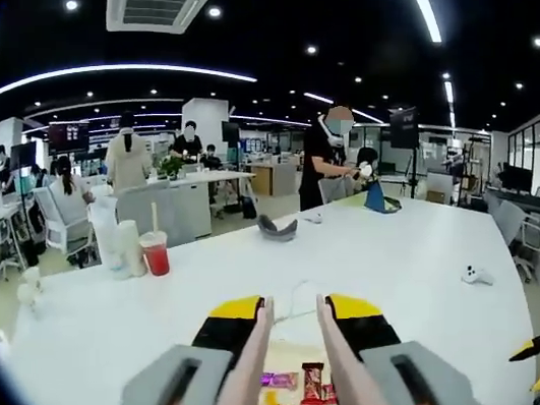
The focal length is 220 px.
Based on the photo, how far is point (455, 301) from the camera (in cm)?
36.8

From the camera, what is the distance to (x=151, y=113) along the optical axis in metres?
5.108

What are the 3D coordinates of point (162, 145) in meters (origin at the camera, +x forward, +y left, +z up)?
(4.820, 2.762, 1.418)

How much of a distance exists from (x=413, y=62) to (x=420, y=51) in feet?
1.464

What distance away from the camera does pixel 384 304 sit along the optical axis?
43.8 centimetres

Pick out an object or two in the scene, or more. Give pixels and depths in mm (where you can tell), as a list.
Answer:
- white table (406, 249): 706 mm
- cream basket (294, 352): 317 mm
- purple packet (279, 379): 260 mm
- red packet (310, 385)
- white controller (475, 274)
- red cup (155, 253): 568 mm

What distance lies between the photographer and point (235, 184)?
174.83 inches

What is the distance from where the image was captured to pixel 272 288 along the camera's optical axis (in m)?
0.553

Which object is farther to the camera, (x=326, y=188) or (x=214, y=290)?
(x=326, y=188)

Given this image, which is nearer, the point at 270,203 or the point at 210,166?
the point at 210,166

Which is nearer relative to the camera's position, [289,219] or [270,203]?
[289,219]

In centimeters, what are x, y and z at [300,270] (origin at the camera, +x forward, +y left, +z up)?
(64.2, -9.2, -21.2)

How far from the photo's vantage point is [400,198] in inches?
59.52

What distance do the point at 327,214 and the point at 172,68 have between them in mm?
3337

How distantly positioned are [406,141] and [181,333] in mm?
2041

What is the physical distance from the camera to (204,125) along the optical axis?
512.2 cm

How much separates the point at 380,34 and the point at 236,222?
3.689m

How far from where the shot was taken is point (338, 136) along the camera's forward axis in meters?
1.496
